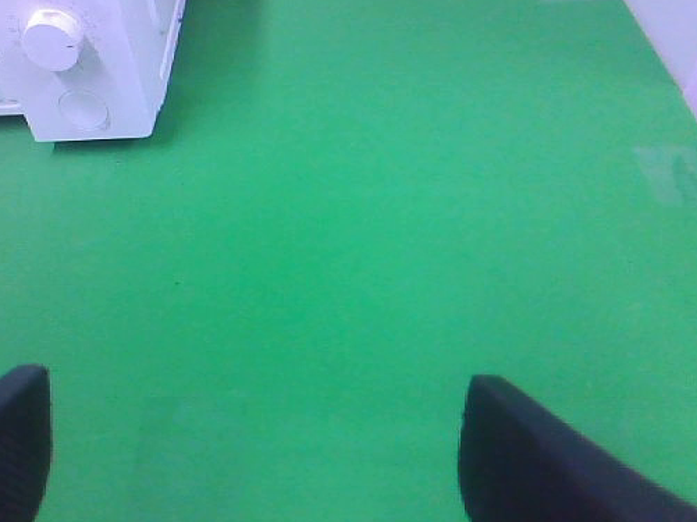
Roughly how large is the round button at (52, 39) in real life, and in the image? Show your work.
Actual span ≈ 3.6 cm
Edges: (24, 30), (80, 49)
Span in the image = sqrt((80 - 24)^2 + (49 - 30)^2) = 59 px
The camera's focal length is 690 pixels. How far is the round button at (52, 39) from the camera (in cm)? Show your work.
Depth = focal length * actual span / span in the image = 690 * 3.6 / 59 = 42.1 cm
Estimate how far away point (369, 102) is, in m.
0.56
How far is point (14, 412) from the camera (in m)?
0.10
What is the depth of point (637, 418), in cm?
37.3
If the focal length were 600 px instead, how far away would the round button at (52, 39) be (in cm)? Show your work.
Depth = focal length * actual span / span in the image = 600 * 3.6 / 59 = 36.6 cm
